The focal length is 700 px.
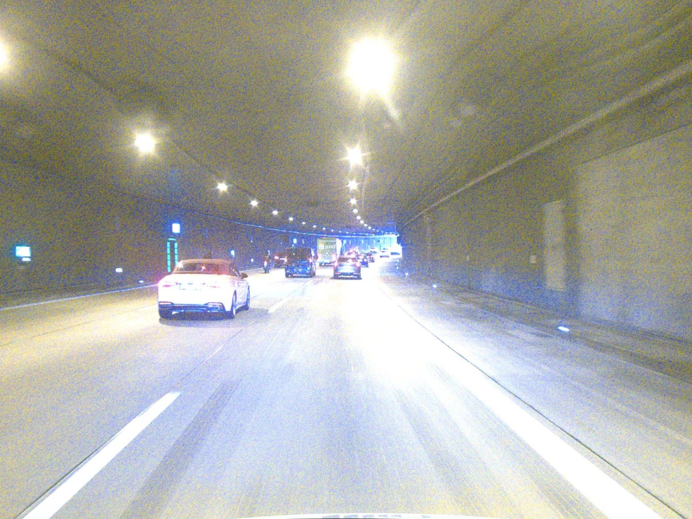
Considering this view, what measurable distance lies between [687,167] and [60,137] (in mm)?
19910

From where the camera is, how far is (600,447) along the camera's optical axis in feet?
19.1

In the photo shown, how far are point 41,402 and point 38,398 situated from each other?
36cm

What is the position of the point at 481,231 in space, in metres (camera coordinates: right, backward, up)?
(5.11, -26.47, 1.00)

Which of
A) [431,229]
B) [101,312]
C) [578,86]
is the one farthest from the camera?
[431,229]

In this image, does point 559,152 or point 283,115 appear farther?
point 283,115

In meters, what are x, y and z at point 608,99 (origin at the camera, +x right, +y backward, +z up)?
(5.20, -13.87, 3.02)

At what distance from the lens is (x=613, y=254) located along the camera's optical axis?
1374 cm

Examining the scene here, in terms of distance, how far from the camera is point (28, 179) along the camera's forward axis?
79.2 ft

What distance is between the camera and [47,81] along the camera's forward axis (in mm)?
17143

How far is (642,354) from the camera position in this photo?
10.8 metres

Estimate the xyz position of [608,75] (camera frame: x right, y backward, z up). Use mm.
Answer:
(4820, -12850, 3213)

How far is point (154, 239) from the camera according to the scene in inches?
1567

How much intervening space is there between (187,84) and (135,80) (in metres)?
1.28

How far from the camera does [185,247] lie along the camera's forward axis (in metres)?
47.0

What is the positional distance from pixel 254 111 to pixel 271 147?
4116mm

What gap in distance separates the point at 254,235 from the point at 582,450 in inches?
2779

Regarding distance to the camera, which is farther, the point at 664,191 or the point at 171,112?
the point at 171,112

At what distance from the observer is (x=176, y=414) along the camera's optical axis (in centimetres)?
679

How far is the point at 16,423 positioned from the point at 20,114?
15159mm

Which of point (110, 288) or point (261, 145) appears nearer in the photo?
point (261, 145)

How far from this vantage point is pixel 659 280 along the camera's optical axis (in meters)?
11.9

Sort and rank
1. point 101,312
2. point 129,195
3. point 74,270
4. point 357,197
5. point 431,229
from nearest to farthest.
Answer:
1. point 101,312
2. point 74,270
3. point 129,195
4. point 431,229
5. point 357,197
